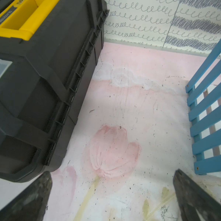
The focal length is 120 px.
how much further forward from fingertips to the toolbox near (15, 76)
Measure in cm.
7.3 cm
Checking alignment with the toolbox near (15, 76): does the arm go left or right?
Left
